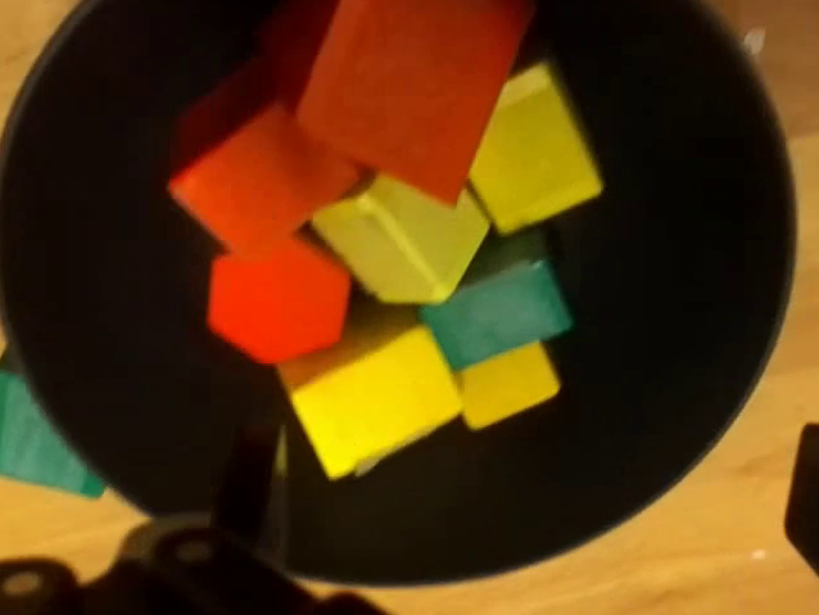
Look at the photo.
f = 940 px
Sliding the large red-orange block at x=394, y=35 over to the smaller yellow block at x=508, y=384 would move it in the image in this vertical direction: down.
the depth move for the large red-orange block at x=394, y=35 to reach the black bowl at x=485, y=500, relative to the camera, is farther
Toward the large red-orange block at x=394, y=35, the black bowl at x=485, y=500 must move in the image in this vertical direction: up.
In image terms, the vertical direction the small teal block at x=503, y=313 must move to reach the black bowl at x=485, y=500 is down.
